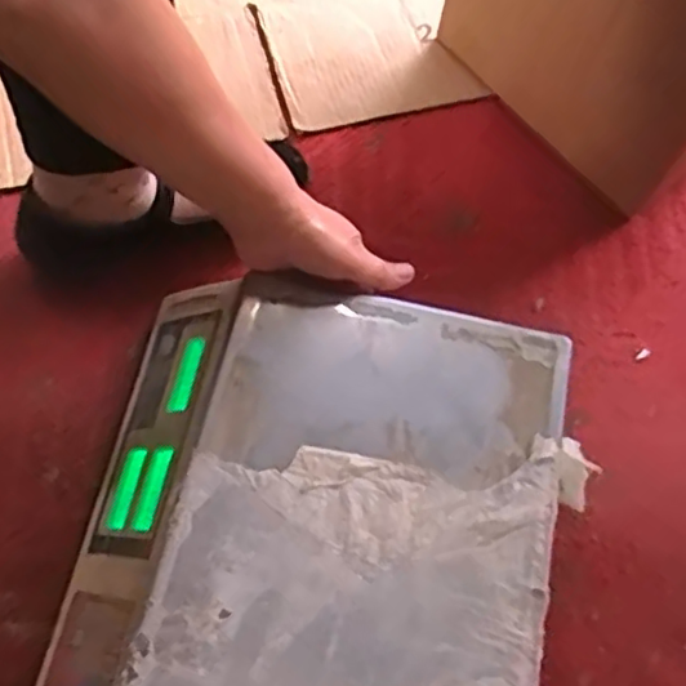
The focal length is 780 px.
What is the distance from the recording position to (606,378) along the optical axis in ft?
2.105

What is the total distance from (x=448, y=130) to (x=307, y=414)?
1.139 feet

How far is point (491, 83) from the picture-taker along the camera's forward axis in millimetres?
743

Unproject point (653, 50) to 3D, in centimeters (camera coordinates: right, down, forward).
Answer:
(23.4, -22.1, 59.3)

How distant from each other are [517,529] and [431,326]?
0.144m

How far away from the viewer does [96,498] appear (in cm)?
56.8

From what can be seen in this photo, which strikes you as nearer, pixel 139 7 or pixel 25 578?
pixel 139 7

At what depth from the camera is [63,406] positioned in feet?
1.974

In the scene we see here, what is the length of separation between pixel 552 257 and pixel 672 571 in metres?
0.267

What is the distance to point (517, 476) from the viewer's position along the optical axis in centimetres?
49.6

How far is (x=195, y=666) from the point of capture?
0.438 metres

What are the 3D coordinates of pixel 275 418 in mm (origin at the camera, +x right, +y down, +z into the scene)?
(-44, 49, 501)

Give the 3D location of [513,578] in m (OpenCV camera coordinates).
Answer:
(0.103, 0.142, 0.473)

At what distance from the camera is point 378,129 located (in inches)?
28.52

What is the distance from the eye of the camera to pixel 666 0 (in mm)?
556

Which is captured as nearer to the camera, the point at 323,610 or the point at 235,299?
the point at 323,610

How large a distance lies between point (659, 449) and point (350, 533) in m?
0.284

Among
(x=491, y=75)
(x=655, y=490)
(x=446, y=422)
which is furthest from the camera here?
(x=491, y=75)

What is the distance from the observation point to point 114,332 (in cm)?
63.5

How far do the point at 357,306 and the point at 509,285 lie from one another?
18.7 cm

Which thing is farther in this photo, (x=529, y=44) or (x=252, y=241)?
(x=529, y=44)

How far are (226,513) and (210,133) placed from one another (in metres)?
0.226

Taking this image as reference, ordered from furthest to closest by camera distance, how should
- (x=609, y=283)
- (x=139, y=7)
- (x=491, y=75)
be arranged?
(x=491, y=75) → (x=609, y=283) → (x=139, y=7)
